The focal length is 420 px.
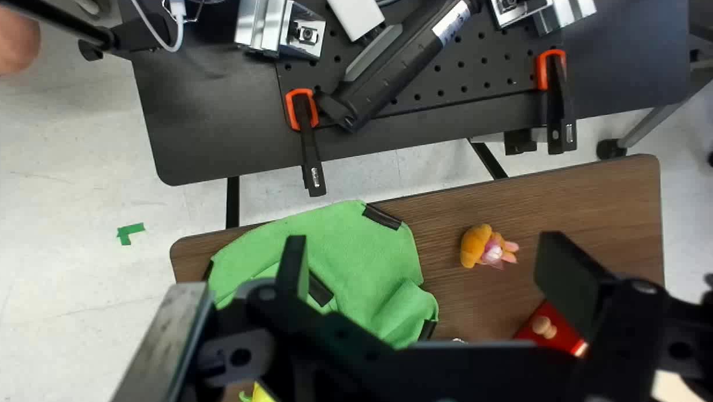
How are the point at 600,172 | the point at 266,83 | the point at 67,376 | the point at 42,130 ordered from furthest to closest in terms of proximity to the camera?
1. the point at 67,376
2. the point at 42,130
3. the point at 600,172
4. the point at 266,83

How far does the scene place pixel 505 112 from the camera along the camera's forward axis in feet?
1.729

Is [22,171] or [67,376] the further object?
[67,376]

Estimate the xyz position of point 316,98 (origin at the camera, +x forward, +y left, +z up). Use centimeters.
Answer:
(47.5, 4.5, 11.5)

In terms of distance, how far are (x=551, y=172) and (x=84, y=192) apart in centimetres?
124.0

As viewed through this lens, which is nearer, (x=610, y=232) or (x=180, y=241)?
(x=180, y=241)

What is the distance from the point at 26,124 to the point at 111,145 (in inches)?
8.95

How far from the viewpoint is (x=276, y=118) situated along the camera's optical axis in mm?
505

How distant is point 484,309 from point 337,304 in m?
0.194

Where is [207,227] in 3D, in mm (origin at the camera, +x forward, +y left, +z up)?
(1277, 449, -81)

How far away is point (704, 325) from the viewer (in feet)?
0.343

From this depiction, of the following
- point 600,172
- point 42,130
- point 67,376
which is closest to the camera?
point 600,172

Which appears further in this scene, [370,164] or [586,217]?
[370,164]

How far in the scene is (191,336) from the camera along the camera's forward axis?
94mm

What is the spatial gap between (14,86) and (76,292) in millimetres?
608

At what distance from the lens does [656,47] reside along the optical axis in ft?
1.766

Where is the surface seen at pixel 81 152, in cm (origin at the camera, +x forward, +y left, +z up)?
(120.8, 78.5, 13.8)

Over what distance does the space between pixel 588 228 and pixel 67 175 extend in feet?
4.302

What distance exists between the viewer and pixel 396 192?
1.304 meters

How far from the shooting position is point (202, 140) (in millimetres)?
501

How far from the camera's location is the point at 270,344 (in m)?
0.103

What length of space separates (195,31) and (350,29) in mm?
175

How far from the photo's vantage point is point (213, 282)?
0.513m
